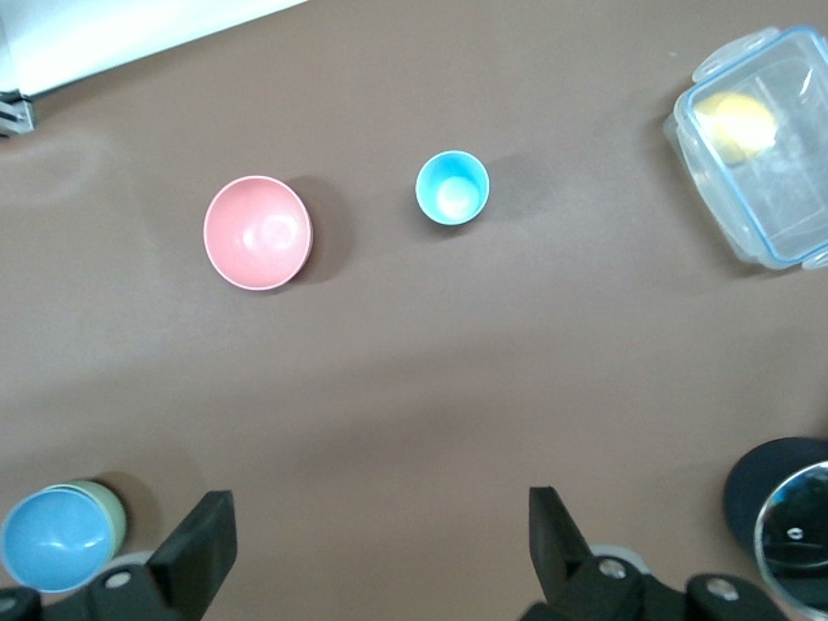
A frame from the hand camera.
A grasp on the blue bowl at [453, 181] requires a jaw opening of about 8 cm.
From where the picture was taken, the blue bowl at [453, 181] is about 58 cm away.
